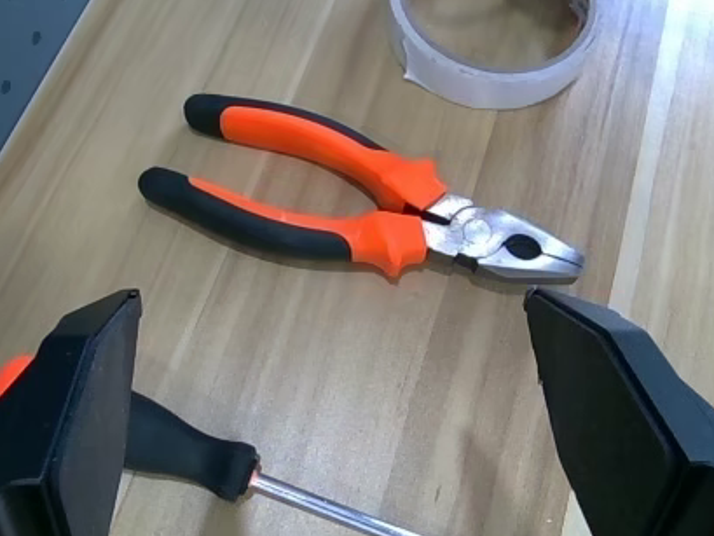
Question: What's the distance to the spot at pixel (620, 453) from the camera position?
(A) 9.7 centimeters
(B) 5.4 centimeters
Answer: A

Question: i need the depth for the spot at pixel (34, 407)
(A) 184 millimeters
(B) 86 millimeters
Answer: B

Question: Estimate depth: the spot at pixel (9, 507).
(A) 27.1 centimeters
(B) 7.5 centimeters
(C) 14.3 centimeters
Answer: B

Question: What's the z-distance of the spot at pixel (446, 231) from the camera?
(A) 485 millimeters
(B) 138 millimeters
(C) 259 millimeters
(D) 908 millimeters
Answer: C

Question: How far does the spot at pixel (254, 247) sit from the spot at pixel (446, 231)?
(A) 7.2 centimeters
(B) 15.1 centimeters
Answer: A

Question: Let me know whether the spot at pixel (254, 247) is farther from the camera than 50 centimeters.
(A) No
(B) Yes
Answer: A

